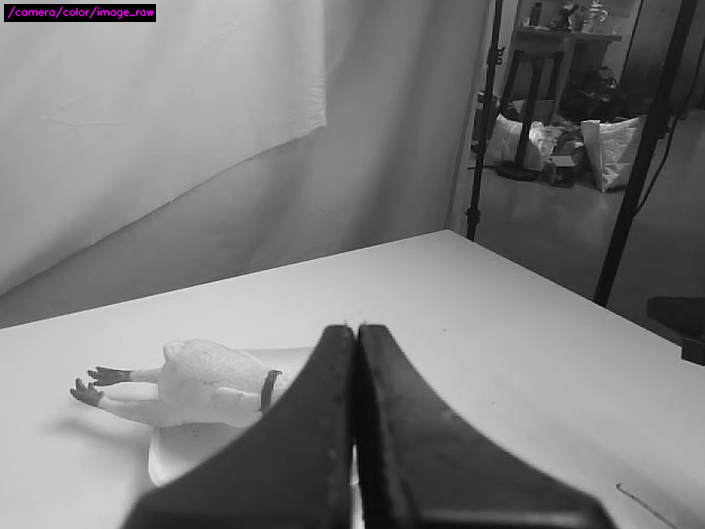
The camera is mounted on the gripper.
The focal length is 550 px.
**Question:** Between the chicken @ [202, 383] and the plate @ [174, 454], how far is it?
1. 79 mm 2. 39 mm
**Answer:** 1

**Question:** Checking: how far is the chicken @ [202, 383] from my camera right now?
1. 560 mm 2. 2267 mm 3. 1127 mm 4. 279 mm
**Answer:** 1

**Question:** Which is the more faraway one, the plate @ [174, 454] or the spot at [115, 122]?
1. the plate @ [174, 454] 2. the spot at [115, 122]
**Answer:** 2

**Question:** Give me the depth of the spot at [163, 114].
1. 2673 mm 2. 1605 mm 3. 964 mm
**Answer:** 3

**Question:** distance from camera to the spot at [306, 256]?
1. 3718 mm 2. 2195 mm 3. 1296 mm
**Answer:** 3

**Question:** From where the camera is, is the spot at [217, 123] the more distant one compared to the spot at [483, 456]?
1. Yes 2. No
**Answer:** 1

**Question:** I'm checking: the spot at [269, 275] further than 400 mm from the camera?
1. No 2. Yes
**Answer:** 2

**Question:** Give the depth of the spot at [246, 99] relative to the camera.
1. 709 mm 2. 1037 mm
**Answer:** 2

